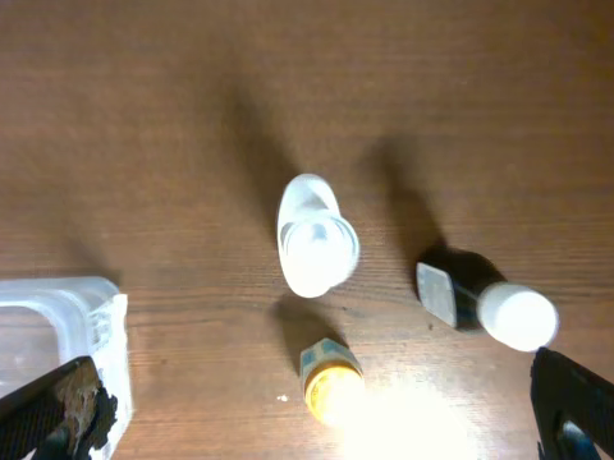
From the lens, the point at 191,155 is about 29.4 centimetres away.
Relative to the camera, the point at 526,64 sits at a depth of 31.6 centimetres.
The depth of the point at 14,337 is 28.9 centimetres.
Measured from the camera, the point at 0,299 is 19.5 centimetres away.
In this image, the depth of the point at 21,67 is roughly 28.0 centimetres.
